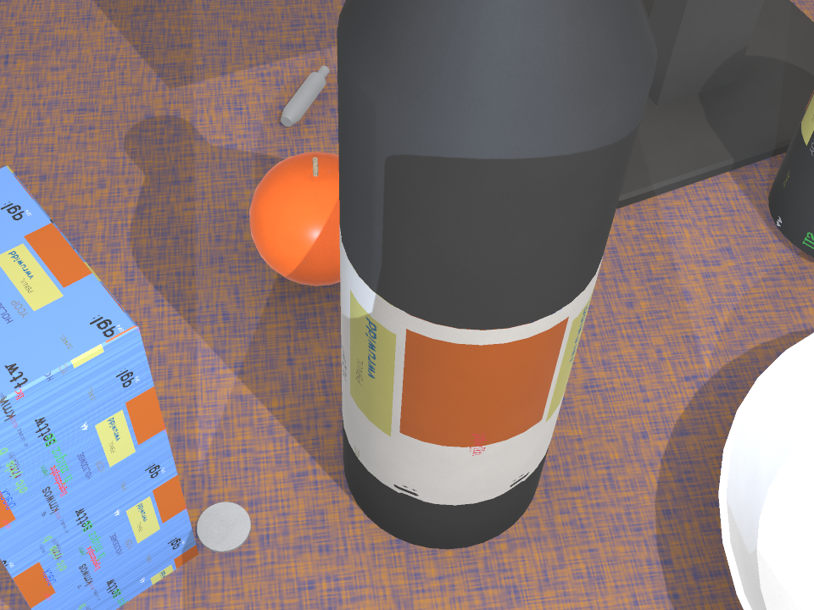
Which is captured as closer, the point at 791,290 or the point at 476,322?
the point at 476,322

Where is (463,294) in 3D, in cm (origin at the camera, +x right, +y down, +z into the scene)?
(1.7, -0.3, 31.5)

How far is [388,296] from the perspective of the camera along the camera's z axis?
331 mm

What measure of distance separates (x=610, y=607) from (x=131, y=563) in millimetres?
193

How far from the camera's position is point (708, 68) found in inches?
23.93

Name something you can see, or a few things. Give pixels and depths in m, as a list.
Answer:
- coin (223, 527): 0.450 m

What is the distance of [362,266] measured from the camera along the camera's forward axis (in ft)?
1.093

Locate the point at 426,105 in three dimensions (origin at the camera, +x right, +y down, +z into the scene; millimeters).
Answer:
(5, -50, 267)

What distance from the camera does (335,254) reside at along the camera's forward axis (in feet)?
1.630

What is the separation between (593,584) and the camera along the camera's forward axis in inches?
17.45

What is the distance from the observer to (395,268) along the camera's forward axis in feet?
1.044

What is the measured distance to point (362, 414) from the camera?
1.311 ft

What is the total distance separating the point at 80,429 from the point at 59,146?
0.297 meters

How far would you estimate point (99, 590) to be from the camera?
0.408 m

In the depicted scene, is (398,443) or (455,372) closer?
(455,372)

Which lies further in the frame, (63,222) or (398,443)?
(63,222)

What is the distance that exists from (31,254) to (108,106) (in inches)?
11.69

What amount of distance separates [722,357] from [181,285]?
0.267 metres
